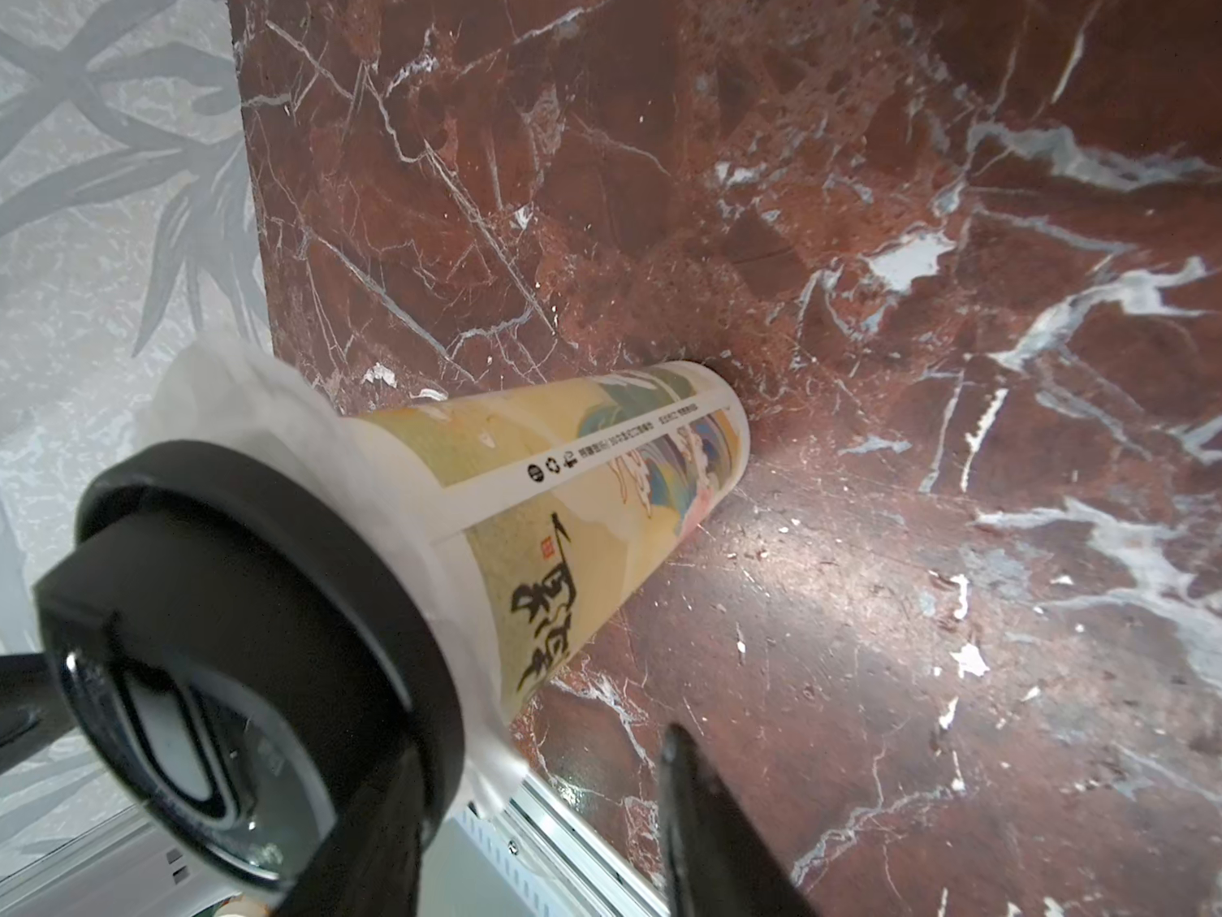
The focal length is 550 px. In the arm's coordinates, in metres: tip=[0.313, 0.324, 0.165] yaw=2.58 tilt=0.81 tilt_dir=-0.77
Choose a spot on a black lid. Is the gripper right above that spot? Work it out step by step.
Black lid: at (243, 647)
Going straight down, the gripper lands at: (849, 486)
Offset right in the image ≈ -0.024 m
Offset up in the image ≈ 0.025 m (measured in the arm's xy plane; from this camera angle, the point appears below the landing spot)
Image right, in the arm's axes = (cos(yaw), sin(yaw)) = (cos(2.58), sin(2.58)) = (-0.846, 0.533)
Image up, in the arm's axes = (-sin(yaw), cos(yaw)) = (-0.533, -0.846)
Move = offset right * image right + offset up * image up = -0.024 * (-0.846, 0.533) + 0.025 * (-0.533, -0.846) = (0.007, -0.034) m
Goal = tip + move = (0.313, 0.324) + (0.007, -0.034) = (0.320, 0.290) m
Length of the move = sqrt(0.007^2 + (-0.034)^2) = 0.035 m
Lined up (within 0.02 m)? 0.035 >= 0.02, so no
